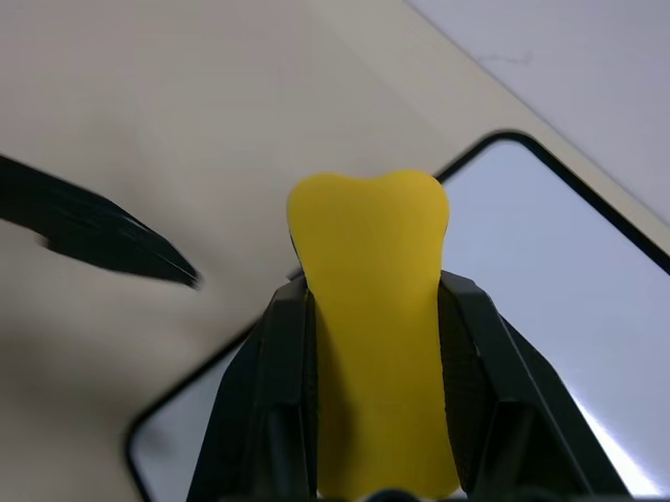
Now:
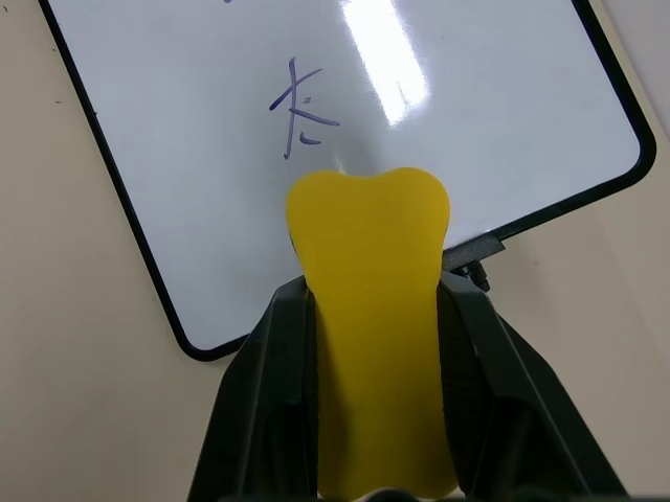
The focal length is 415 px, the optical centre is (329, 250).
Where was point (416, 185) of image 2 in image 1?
moved
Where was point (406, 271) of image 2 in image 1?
moved
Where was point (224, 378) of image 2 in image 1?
on the gripper
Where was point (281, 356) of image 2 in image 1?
on the gripper
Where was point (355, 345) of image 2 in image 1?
moved
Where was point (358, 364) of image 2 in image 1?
moved
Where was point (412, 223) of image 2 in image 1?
moved
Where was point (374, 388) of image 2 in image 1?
moved
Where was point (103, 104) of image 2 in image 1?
out of view
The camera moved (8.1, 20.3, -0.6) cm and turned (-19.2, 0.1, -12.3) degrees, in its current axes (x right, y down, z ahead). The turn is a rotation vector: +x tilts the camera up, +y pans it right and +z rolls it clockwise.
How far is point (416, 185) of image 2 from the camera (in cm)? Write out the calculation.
Match in image 1: it moved, so can't triangulate
Estimated depth ~ 8.8 cm
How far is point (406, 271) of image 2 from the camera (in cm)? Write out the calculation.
Match in image 1: it moved, so can't triangulate
Estimated depth ~ 8.4 cm
